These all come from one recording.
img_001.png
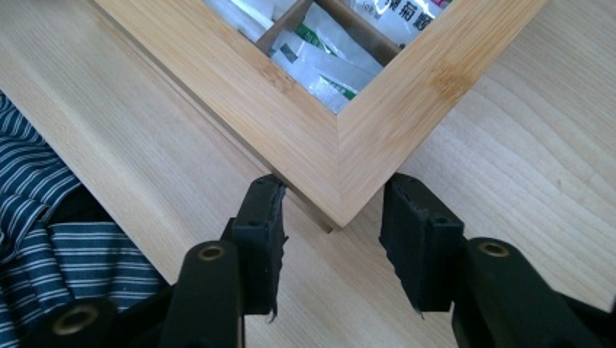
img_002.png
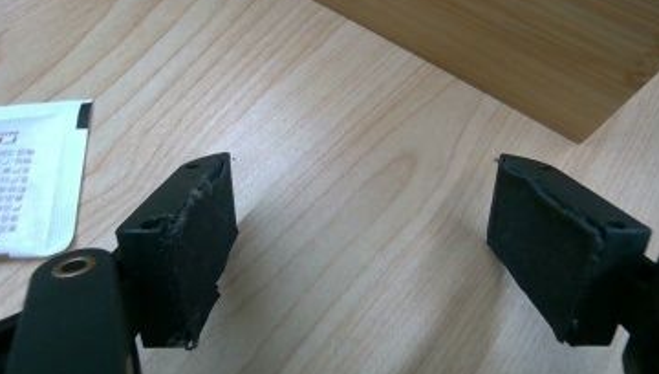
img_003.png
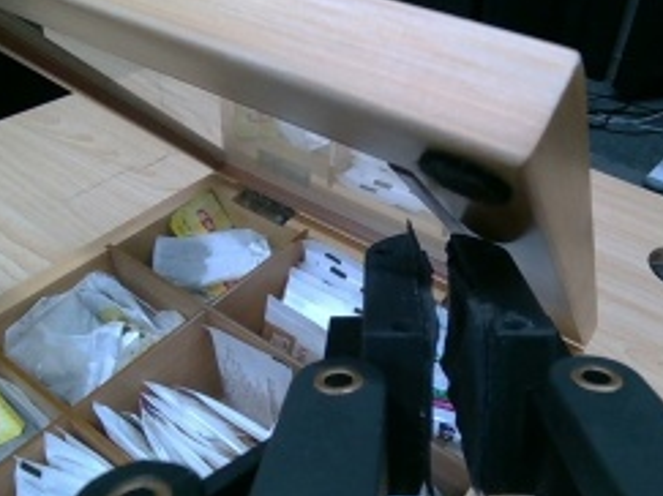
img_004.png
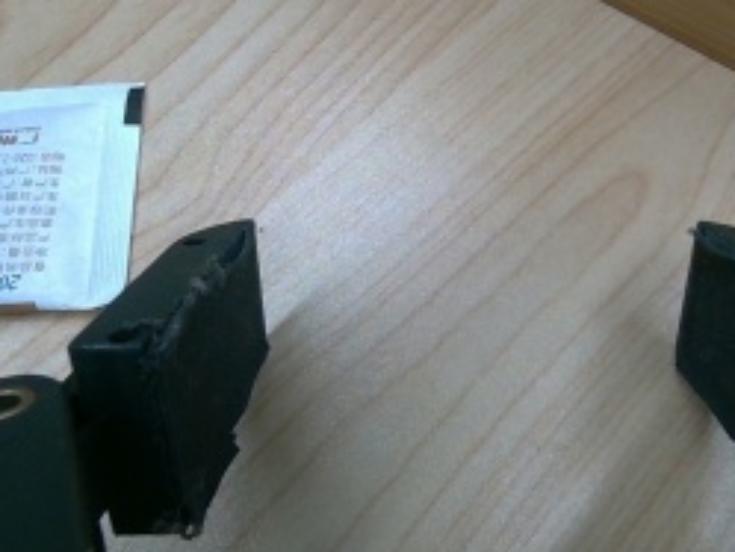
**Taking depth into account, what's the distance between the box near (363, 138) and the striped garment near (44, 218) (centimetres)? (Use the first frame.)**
24.3

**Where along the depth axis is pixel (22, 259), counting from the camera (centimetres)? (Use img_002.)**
10.1

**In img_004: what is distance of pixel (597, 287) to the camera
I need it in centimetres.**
10.6

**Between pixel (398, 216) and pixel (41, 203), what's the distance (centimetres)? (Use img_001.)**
25.3

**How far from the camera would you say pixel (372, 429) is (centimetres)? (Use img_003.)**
6.1

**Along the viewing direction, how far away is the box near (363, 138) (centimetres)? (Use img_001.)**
9.4

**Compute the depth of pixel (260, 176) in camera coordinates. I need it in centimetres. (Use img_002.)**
11.2

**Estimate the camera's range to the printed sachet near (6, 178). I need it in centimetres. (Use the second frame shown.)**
11.0

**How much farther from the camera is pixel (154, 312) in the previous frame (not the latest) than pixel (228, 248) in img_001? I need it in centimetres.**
21.4

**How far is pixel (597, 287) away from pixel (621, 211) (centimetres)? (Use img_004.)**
1.6

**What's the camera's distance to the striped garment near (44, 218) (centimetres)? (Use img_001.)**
22.2

